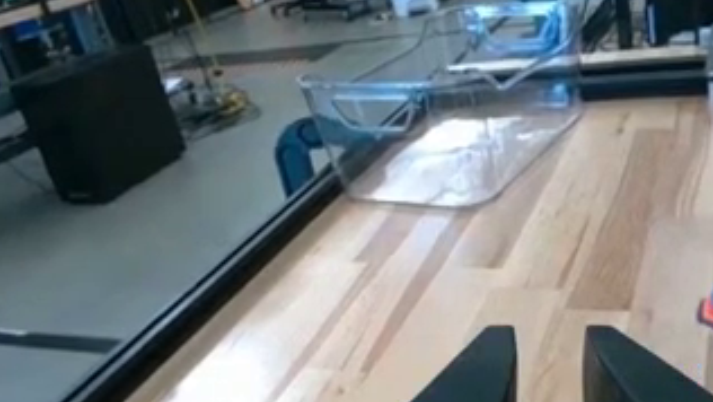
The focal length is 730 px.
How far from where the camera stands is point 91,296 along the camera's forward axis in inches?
105.08

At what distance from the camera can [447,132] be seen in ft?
1.839

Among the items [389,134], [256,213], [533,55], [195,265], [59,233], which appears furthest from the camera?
[59,233]

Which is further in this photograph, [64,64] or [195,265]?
[64,64]

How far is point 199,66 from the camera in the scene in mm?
4546

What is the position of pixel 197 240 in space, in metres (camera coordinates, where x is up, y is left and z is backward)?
(-0.153, 0.582, -2.911)

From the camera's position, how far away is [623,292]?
0.411m

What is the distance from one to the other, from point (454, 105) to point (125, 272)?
8.014 ft

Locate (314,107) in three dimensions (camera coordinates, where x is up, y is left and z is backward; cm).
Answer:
(7.6, 3.1, -61.7)

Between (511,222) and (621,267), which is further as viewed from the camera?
(511,222)

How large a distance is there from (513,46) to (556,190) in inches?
7.66

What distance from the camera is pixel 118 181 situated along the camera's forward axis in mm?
3589

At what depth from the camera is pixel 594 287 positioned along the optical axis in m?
0.424

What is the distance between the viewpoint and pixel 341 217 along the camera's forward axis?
2.007 feet

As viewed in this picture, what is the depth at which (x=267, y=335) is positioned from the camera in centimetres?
47.2

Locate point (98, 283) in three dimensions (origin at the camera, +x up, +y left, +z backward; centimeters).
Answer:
(-29.6, 89.3, -277.6)

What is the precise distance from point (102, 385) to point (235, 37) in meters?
4.618

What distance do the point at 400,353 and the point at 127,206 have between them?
3176 mm

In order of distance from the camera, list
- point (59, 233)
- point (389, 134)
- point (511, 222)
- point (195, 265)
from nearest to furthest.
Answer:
1. point (511, 222)
2. point (389, 134)
3. point (195, 265)
4. point (59, 233)

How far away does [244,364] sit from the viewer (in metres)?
0.449

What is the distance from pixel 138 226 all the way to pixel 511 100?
276.6 cm

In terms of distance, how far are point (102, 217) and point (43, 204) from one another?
51.2cm

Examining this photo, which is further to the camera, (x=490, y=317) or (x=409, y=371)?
(x=490, y=317)
